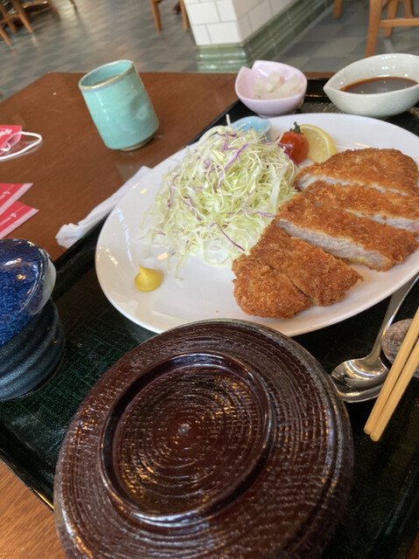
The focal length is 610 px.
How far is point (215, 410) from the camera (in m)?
0.323
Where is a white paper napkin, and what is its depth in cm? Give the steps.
Position in the image: (97, 212)
Endpoints: (59, 244), (150, 169)
Span in the image = √((150 − 59)² + (244 − 169)²) = 118 px
Actual span ≈ 10.9 cm
Depth = focal length × actual span / span in the image = 610 × 10.9 / 118 = 56.3 cm
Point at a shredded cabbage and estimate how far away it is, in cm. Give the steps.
Position in the image: (220, 196)
Endpoints: (159, 244), (278, 147)
Span in the image = √((278 − 159)² + (244 − 147)²) = 154 px
Actual span ≈ 13.6 cm
Depth = focal length × actual span / span in the image = 610 × 13.6 / 154 = 53.9 cm
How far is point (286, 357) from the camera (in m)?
0.332
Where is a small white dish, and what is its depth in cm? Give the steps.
Position in the image: (262, 75)
Endpoints: (235, 82), (304, 94)
Span in the image = √((304 − 235)² + (94 − 82)²) = 70 px
Actual span ≈ 7.2 cm
Depth = focal length × actual span / span in the image = 610 × 7.2 / 70 = 62.7 cm
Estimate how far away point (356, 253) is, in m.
0.440
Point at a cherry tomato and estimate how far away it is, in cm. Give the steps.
Position in the image: (294, 144)
Endpoints: (288, 130), (302, 161)
Span in the image = √((302 − 288)² + (161 − 130)²) = 34 px
Actual span ≈ 3.0 cm
Depth = focal length × actual span / span in the image = 610 × 3.0 / 34 = 53.8 cm
